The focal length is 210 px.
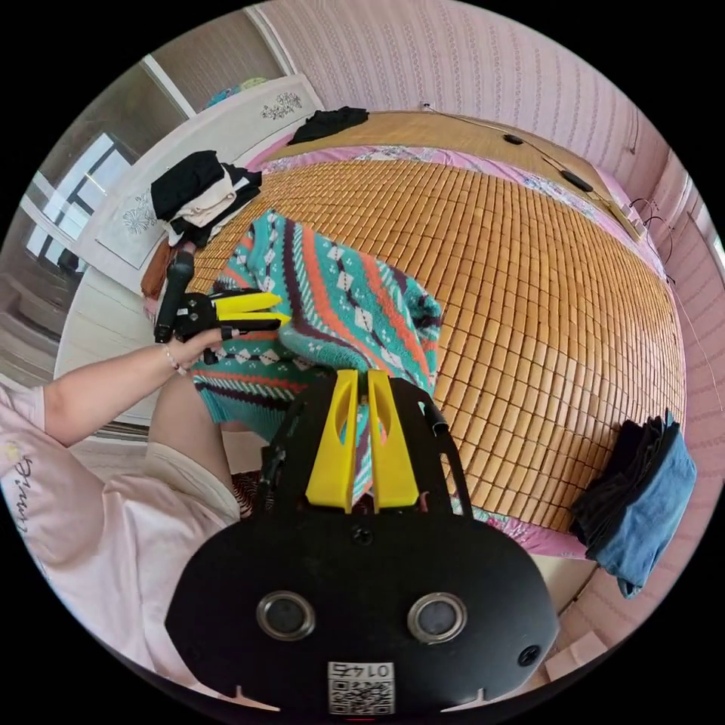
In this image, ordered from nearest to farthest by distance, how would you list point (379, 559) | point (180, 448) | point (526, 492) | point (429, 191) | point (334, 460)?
point (379, 559), point (334, 460), point (526, 492), point (180, 448), point (429, 191)

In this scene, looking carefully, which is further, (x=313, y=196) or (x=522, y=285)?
(x=313, y=196)

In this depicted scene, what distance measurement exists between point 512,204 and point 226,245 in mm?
926

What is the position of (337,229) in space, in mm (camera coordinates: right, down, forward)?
(-67, -360, 477)

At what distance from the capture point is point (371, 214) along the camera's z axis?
1.550 ft

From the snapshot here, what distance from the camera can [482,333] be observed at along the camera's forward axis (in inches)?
13.20

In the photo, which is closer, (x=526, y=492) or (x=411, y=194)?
(x=526, y=492)

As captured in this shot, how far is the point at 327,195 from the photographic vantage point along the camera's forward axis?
538mm

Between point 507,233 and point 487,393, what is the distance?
0.40 m

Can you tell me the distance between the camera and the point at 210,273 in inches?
22.09

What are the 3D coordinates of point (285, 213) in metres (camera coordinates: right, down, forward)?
(-0.254, -0.507, 0.553)

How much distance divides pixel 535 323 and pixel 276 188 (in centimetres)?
99.8

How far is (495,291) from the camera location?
1.141 ft

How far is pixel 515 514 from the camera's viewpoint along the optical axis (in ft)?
0.81

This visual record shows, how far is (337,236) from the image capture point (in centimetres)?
47.0

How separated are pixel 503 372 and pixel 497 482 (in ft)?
0.59

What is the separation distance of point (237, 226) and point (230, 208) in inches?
3.43

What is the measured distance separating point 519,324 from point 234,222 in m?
0.99

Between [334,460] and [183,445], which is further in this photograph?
[183,445]

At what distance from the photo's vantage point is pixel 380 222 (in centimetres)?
45.5

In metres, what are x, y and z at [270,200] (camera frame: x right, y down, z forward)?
(-0.353, -0.645, 0.613)

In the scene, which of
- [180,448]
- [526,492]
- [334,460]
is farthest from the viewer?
[180,448]

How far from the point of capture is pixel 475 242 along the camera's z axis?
383mm
